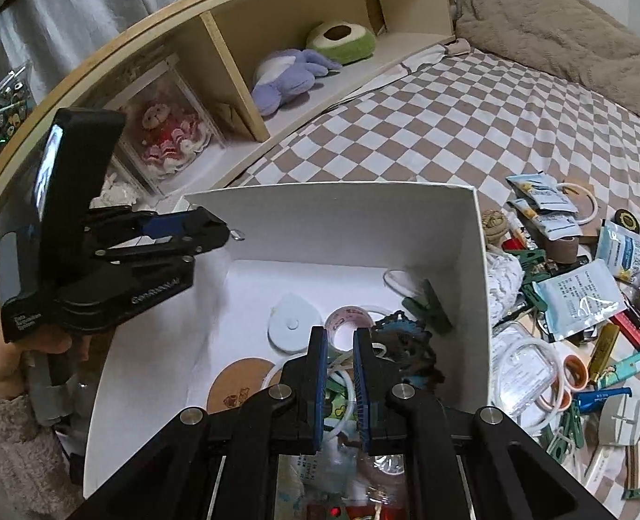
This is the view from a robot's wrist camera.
pixel (511, 183)–the tape roll at pixel (347, 320) distance - 292 millimeters
deeper of the tape roll at pixel (347, 320) and pixel (316, 106) - Pixel (316, 106)
pixel (309, 495) depth value - 171 millimeters
pixel (309, 410) depth (from camera) - 73 millimeters
excess range of pixel (121, 108) relative to pixel (317, 494) - 170 millimeters
dist pixel (317, 494) to pixel (309, 410) - 171 millimeters
camera depth of pixel (511, 183) - 317 millimeters
